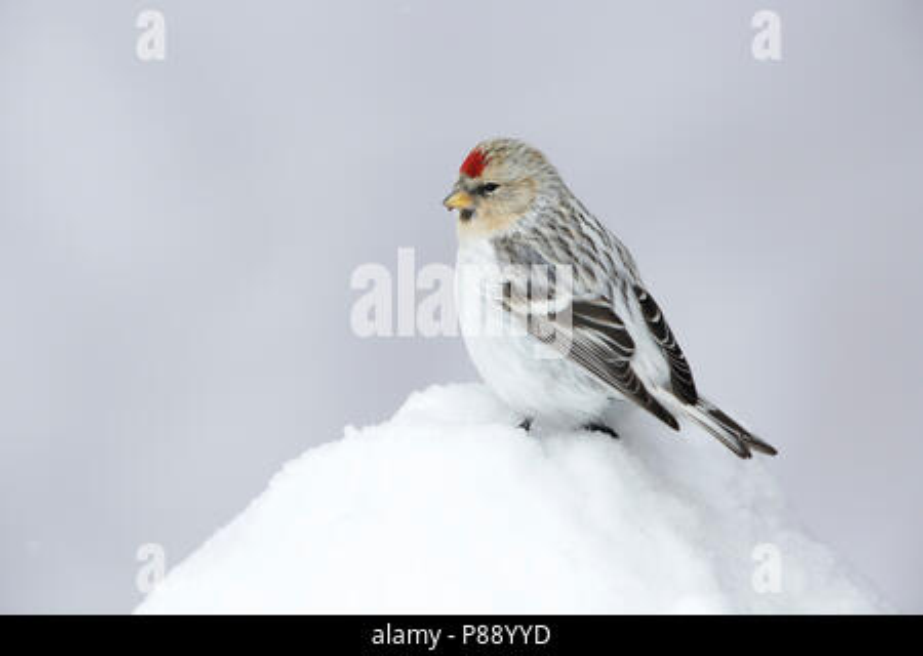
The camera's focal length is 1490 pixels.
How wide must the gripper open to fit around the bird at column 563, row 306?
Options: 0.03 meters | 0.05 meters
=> 0.05 meters
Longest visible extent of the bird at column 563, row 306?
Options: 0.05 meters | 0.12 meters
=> 0.12 meters
